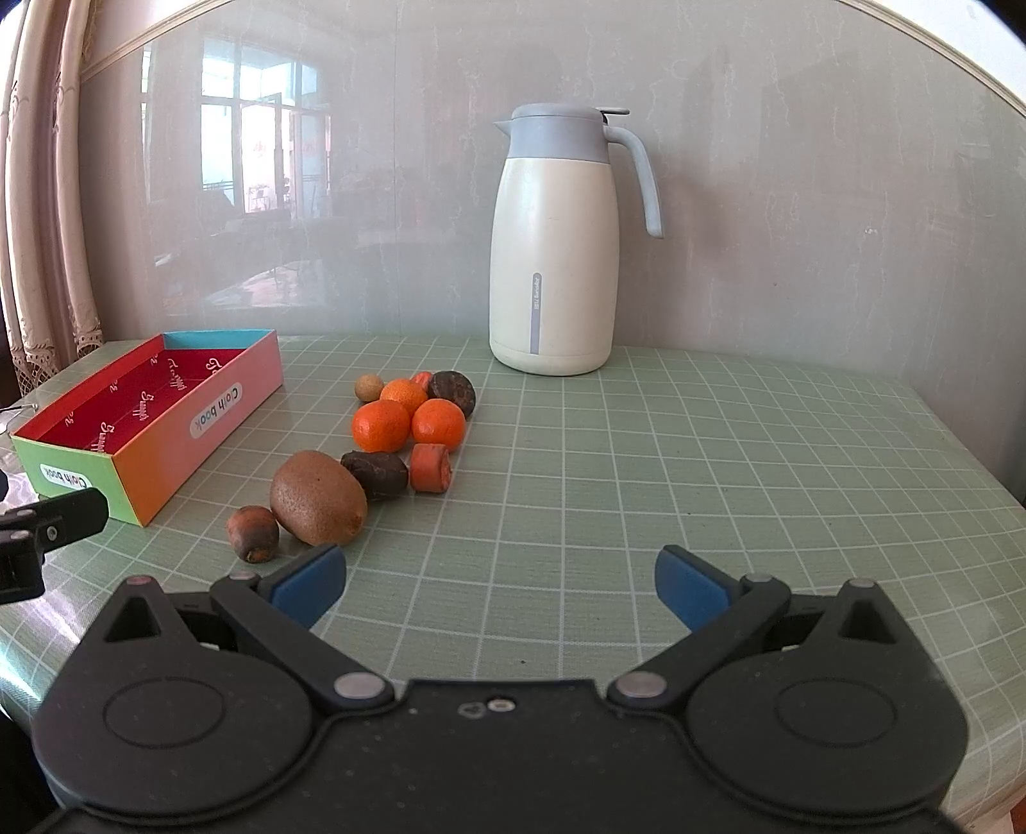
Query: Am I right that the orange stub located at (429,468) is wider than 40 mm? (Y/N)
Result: N
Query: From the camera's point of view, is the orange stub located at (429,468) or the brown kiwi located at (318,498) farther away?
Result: orange stub
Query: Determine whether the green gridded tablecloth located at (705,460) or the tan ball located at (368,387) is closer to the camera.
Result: green gridded tablecloth
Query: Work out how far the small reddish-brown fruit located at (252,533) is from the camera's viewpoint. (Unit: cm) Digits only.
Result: 23
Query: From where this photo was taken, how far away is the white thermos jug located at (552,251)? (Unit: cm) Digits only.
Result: 40
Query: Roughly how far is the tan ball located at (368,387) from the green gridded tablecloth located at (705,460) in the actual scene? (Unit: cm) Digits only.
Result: 28
